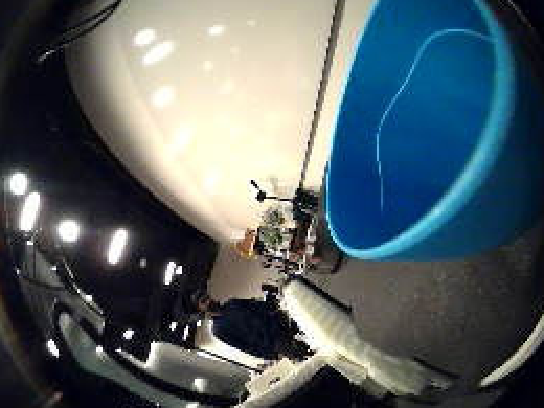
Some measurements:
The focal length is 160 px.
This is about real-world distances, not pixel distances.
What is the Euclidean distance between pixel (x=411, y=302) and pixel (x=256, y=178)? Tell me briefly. About 1.47 m, straight-line.
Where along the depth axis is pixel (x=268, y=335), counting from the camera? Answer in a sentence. Its depth is about 1.25 m.
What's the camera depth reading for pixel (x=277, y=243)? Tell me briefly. Depth: 1.75 m.
